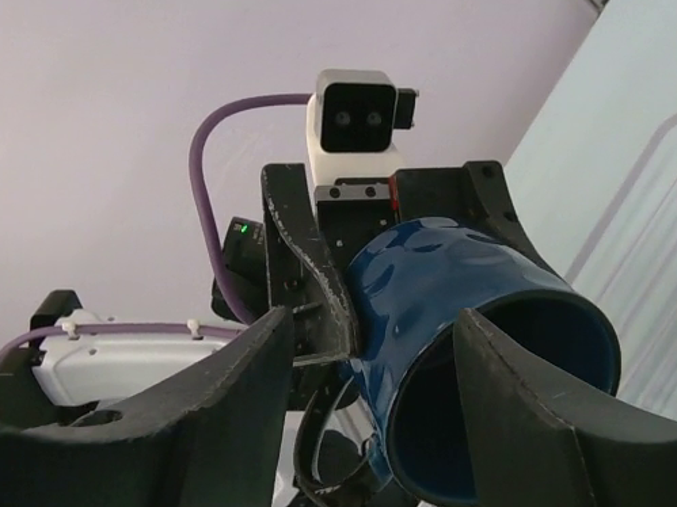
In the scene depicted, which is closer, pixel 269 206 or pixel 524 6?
pixel 269 206

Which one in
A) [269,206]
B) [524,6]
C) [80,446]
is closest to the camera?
[80,446]

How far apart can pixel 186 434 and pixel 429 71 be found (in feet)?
2.61

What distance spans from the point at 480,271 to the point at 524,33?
770 mm

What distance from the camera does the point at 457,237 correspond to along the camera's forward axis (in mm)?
196

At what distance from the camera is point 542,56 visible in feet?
2.70

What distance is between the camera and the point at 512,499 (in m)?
0.08

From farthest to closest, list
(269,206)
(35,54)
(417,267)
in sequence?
1. (35,54)
2. (269,206)
3. (417,267)

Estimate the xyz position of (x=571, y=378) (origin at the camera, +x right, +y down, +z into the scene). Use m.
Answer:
(0.040, 0.022, 0.088)

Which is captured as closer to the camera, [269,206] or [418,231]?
[418,231]

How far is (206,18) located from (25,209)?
34.7 cm

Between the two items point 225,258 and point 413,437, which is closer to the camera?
point 413,437

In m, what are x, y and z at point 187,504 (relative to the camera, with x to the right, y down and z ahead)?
(-0.019, 0.032, 0.069)

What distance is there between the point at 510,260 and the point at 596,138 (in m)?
0.53

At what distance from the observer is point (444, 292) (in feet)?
0.54

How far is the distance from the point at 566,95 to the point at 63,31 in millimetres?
671

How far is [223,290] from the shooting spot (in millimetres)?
336

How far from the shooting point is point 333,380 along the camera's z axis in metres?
0.21

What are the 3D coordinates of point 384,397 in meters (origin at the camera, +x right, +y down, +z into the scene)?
(0.014, 0.044, 0.160)

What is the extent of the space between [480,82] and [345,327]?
72.1 cm

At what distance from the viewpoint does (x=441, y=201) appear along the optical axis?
292mm

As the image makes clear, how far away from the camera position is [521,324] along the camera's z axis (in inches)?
8.31

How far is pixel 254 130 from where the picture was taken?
0.75m
